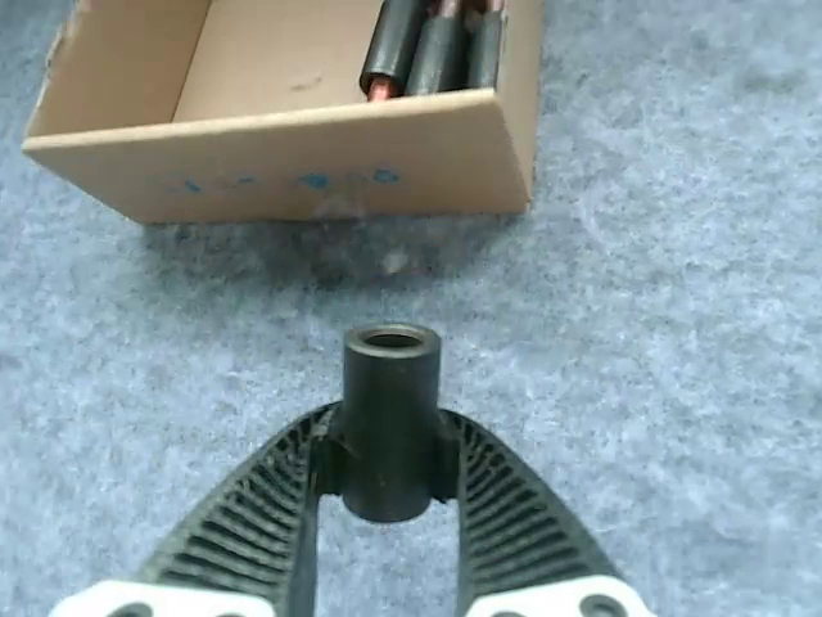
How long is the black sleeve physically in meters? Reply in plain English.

Approximately 0.037 meters.

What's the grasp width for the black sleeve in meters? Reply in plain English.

I'd estimate 0.021 meters.

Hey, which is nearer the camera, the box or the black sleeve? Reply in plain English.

The black sleeve, it seems.

